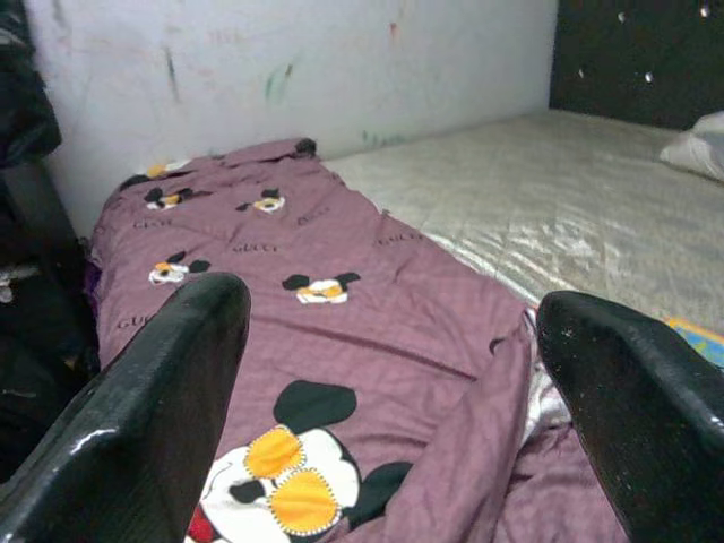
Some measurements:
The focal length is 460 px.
Which is farther from the spot the photo was taken from, the surface at x=626, y=256 or the surface at x=466, y=447? Answer: surface at x=626, y=256
For my depth test, please say which of the surface at x=540, y=440 and the surface at x=399, y=230 is the farther object. Answer: surface at x=399, y=230
What is the true 3D distance from the surface at x=588, y=447 to the surface at x=466, y=447, in cm? Answer: 39.7
Distance from camera: which is greater, the surface at x=588, y=447 or the surface at x=35, y=260? Answer: surface at x=35, y=260
